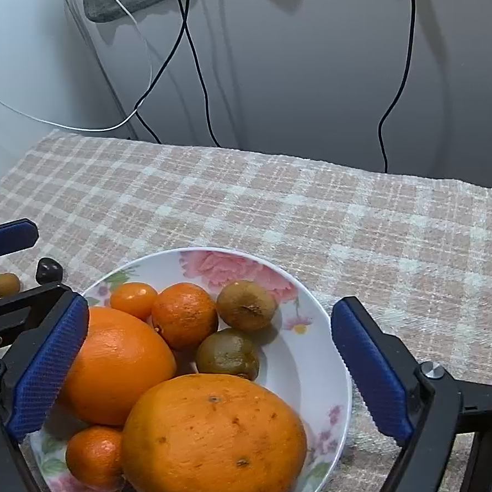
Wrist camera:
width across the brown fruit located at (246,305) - 2.9 centimeters
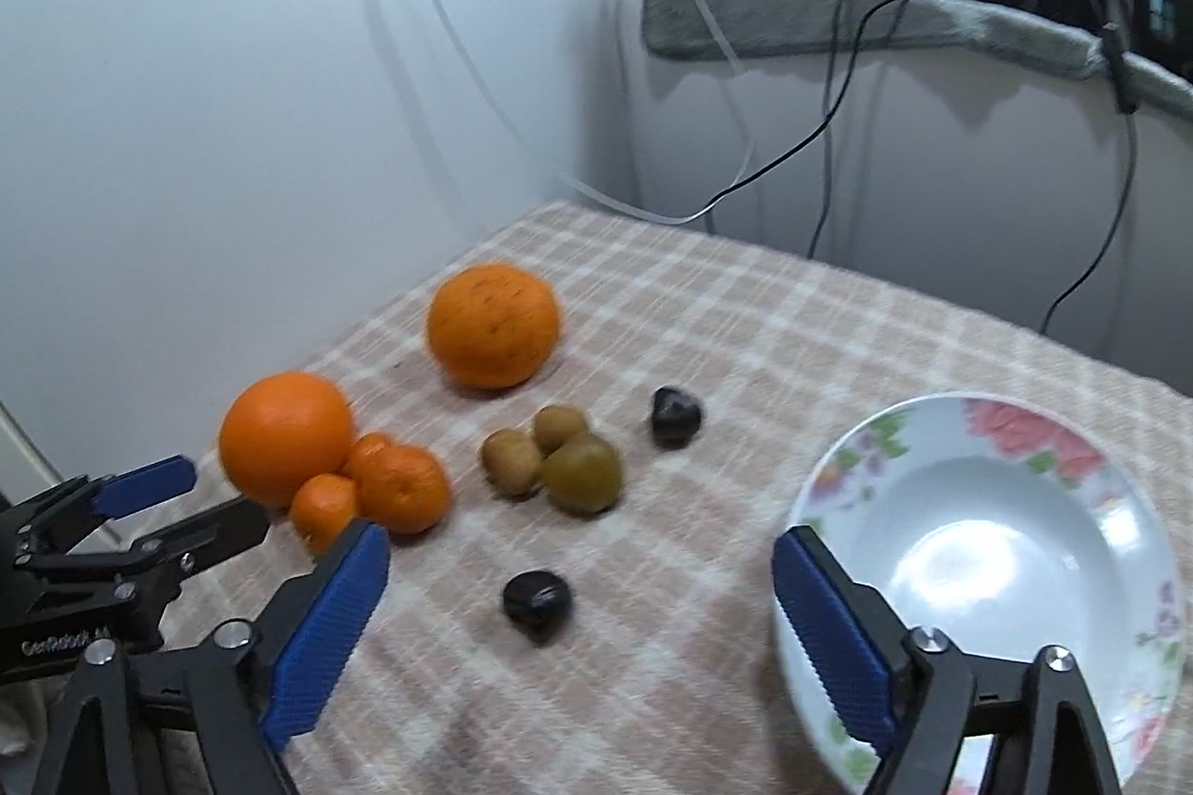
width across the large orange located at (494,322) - 7.0 centimeters
